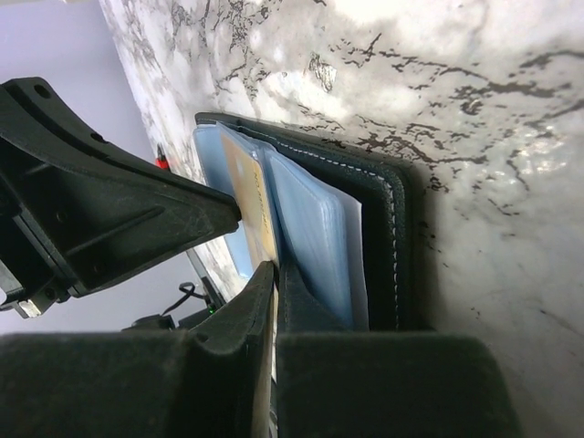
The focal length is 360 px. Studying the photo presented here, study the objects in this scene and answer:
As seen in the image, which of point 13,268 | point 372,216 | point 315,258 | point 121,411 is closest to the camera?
point 121,411

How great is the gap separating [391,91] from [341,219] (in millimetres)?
35

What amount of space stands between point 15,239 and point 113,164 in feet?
0.177

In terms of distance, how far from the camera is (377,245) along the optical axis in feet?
0.303

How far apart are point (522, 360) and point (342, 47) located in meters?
0.072

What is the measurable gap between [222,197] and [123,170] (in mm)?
47

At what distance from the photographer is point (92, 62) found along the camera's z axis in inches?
23.88

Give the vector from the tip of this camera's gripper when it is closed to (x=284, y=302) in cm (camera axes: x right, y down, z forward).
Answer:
(0.3, 0.2, -5.2)

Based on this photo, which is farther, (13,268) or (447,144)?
(13,268)

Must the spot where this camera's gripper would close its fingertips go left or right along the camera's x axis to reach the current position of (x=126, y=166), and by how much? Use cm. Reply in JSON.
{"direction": "left", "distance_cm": 7.4}

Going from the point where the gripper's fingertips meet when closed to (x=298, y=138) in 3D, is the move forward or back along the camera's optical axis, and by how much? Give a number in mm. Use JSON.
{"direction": "back", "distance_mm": 36}

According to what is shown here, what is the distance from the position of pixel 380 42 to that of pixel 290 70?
0.040 metres

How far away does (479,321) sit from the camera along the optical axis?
0.071 meters

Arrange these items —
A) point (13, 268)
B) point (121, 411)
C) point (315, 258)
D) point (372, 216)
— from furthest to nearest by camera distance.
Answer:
point (13, 268)
point (315, 258)
point (372, 216)
point (121, 411)

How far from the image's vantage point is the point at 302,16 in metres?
0.087

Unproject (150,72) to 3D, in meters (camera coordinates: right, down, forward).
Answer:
(-0.138, -0.142, 0.341)

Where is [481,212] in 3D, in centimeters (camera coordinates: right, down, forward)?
(3.2, -0.2, 6.1)

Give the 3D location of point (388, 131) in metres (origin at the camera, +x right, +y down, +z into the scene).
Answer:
(0.020, -0.019, 0.075)

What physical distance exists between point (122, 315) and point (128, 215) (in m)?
0.715

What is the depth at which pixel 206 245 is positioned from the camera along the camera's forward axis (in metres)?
0.443

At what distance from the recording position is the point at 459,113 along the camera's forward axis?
5.8 cm

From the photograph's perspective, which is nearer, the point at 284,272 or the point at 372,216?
the point at 372,216

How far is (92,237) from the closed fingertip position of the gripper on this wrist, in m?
0.093

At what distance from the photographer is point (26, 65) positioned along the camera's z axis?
57.1cm

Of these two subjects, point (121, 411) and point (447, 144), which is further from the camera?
point (447, 144)

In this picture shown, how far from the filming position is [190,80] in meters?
0.212

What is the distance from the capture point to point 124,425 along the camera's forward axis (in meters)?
0.029
